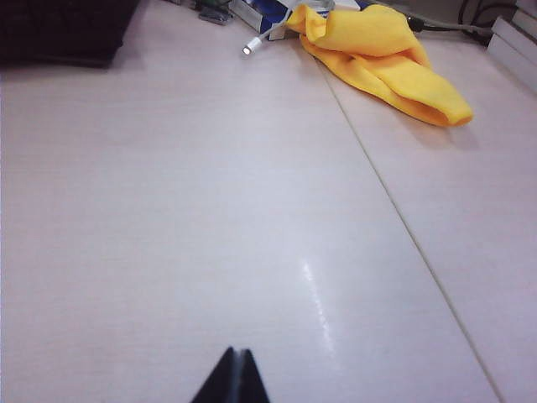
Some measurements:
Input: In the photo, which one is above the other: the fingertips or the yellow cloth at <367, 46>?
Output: The yellow cloth at <367, 46>.
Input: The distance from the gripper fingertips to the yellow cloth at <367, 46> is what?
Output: Approximately 42 cm.
